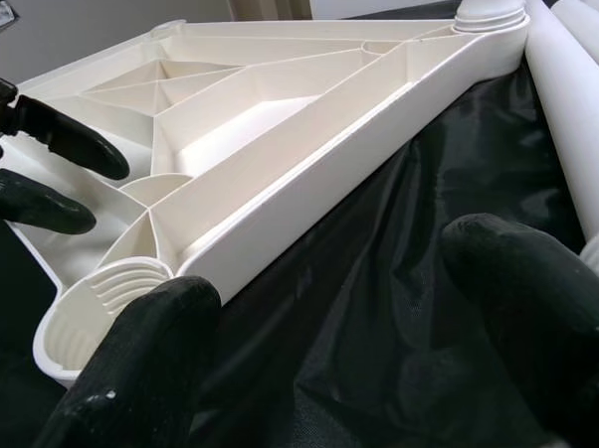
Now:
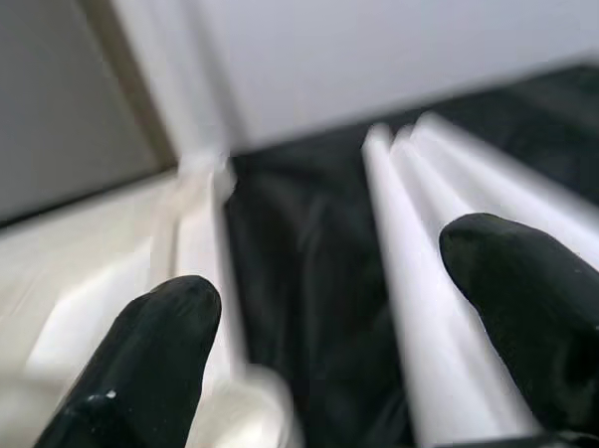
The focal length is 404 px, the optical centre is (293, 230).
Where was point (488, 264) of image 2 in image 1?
on the gripper
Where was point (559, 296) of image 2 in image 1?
on the gripper
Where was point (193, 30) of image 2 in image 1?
out of view
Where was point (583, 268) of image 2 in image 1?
on the gripper
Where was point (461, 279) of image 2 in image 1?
on the gripper
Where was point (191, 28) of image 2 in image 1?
out of view
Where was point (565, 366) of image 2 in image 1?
on the gripper
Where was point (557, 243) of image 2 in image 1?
on the gripper
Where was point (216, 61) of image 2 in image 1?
out of view
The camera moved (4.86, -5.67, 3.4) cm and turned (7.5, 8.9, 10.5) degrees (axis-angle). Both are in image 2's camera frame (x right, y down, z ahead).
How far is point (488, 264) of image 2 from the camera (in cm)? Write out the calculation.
Match in image 1: it moves with the camera, so can't triangulate
Estimated depth: about 8.0 cm
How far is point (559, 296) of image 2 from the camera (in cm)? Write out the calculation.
Match in image 1: it moves with the camera, so can't triangulate
Estimated depth: about 6.3 cm
